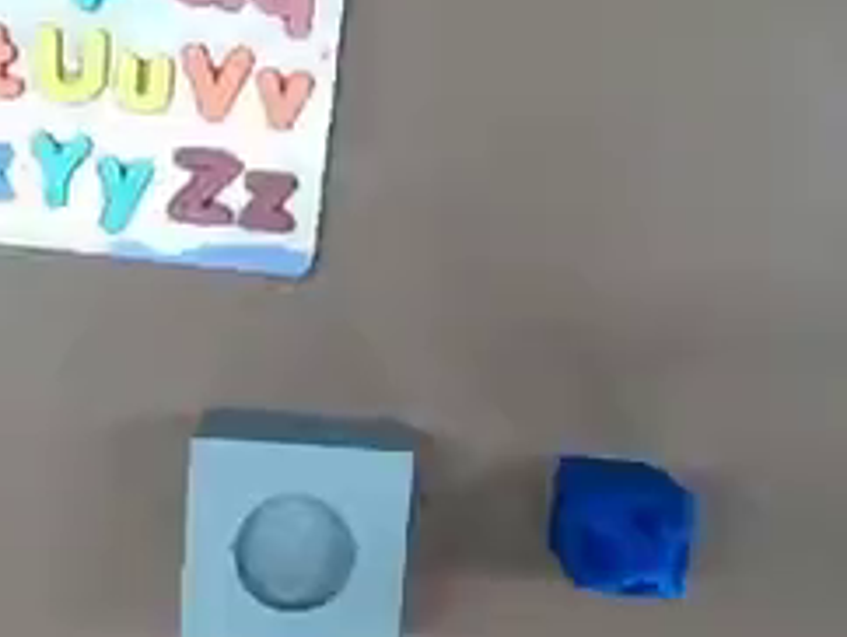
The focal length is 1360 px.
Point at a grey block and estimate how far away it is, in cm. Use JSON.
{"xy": [299, 537], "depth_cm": 56.2}
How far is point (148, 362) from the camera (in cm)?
61.5
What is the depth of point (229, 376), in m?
0.617
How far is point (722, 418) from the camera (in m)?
0.622
